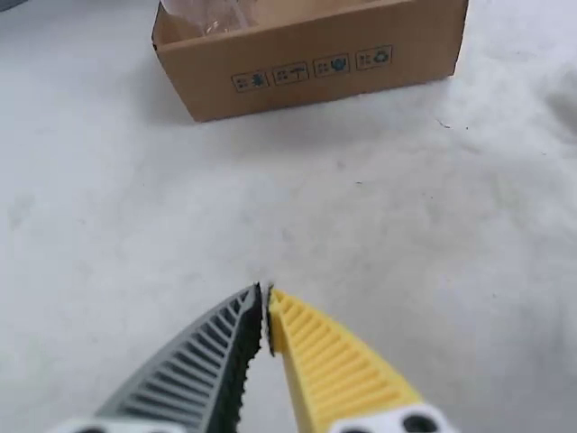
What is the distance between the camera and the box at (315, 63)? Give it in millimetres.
Roughly 246 mm.
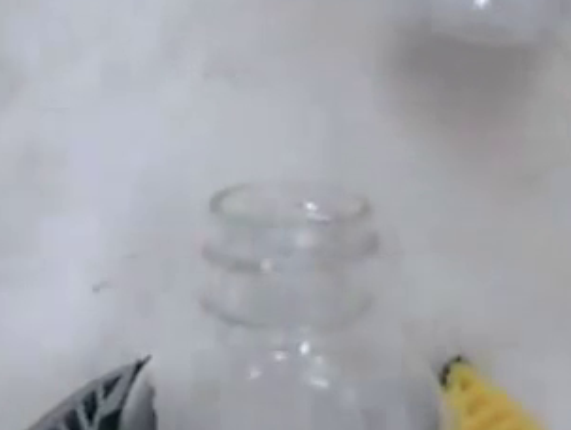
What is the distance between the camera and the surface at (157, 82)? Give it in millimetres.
Roughly 132 mm.
